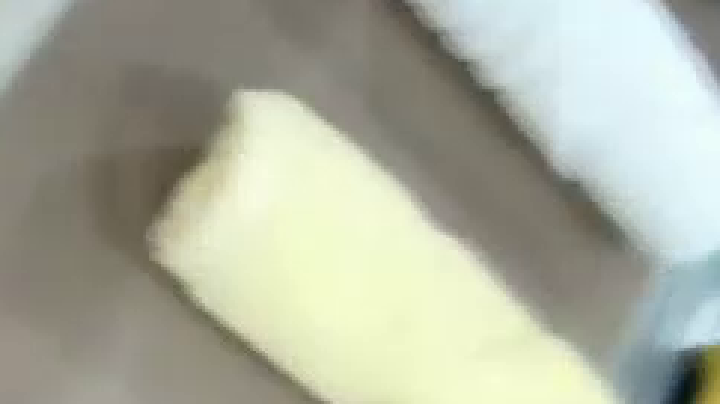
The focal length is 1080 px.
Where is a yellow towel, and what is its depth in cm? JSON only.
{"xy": [290, 233], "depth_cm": 37.1}
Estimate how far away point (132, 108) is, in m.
0.426
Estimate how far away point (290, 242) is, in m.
0.371
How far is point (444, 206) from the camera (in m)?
0.487
